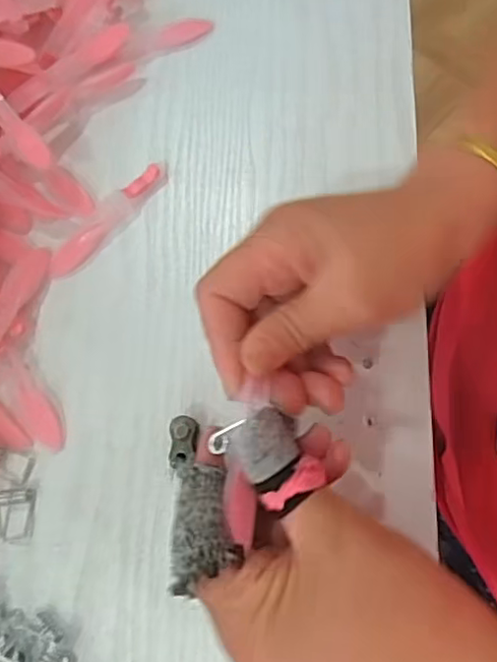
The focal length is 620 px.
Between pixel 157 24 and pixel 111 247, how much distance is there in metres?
0.14

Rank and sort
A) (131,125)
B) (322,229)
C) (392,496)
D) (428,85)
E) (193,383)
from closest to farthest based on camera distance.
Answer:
(322,229)
(392,496)
(193,383)
(131,125)
(428,85)

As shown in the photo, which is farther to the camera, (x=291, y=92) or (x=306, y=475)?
(x=291, y=92)

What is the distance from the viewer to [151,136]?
34.6 cm

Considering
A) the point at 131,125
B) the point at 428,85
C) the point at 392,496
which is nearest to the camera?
the point at 392,496

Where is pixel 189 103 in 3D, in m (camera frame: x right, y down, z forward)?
(-0.034, -0.131, 0.346)

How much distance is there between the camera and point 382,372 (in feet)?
0.96

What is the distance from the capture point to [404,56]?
32.6 cm

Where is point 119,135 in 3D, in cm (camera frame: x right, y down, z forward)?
(-7.2, -11.2, 35.0)

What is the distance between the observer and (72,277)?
33.8cm

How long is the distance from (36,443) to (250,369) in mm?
132

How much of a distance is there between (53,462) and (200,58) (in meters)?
0.23

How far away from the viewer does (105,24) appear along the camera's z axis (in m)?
0.35

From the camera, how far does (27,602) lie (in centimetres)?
31.0

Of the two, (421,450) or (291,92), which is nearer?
(421,450)

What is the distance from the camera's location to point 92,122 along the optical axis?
0.36m

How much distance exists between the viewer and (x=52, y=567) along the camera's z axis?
0.31 metres

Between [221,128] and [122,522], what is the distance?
0.670 feet

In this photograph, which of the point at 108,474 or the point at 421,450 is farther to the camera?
the point at 108,474

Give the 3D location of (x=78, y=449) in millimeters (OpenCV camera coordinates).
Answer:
(-78, 52, 320)

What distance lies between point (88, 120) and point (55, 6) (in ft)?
0.23

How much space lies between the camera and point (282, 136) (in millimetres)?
330

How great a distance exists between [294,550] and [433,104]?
112.5 cm
